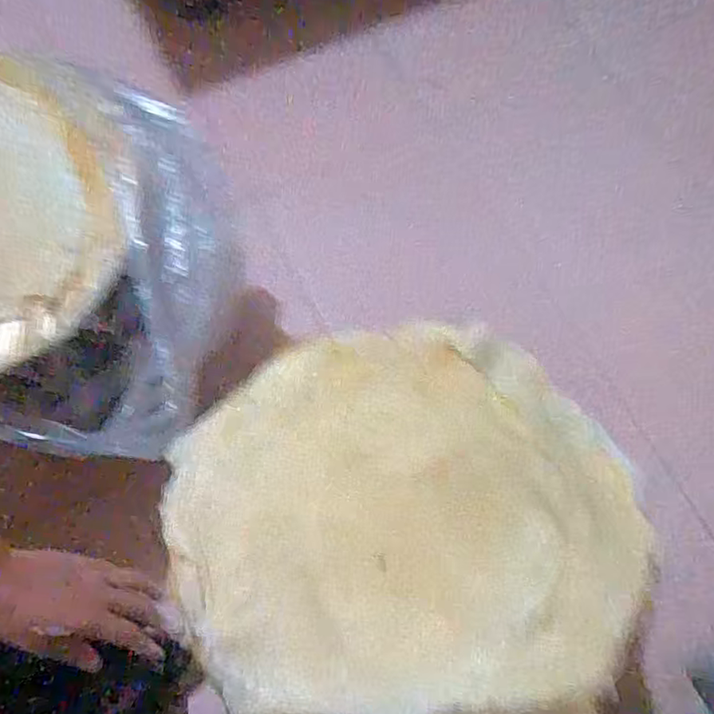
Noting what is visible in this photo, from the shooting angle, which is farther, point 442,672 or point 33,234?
point 33,234

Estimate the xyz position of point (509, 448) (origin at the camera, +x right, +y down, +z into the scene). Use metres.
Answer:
(0.166, 0.102, 0.676)

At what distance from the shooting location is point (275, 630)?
1.964 feet

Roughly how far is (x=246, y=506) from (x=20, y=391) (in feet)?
1.154

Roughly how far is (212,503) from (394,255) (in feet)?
1.847

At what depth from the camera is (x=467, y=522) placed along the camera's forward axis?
656mm

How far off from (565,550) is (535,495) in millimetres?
65

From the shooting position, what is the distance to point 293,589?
2.039ft

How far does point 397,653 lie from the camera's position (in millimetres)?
597

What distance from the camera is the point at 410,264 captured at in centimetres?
106.2

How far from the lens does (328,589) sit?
626 mm

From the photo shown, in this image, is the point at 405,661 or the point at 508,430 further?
the point at 508,430

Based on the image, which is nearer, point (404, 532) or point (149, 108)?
point (404, 532)

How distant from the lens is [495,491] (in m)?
0.666

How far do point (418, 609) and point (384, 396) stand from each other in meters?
0.239

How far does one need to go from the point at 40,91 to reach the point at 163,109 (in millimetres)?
159

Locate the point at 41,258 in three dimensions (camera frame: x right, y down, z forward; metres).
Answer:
(-0.401, -0.123, 0.784)

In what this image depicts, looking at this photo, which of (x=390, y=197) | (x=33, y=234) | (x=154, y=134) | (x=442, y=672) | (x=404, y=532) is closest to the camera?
(x=442, y=672)

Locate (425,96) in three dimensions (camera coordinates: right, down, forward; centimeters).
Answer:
(8.4, -31.9, 80.5)

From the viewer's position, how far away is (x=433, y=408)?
2.318 feet

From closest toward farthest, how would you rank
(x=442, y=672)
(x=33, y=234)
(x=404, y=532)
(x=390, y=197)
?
(x=442, y=672) → (x=404, y=532) → (x=33, y=234) → (x=390, y=197)

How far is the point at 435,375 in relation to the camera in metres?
0.715

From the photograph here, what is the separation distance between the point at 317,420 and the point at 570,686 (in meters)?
0.378
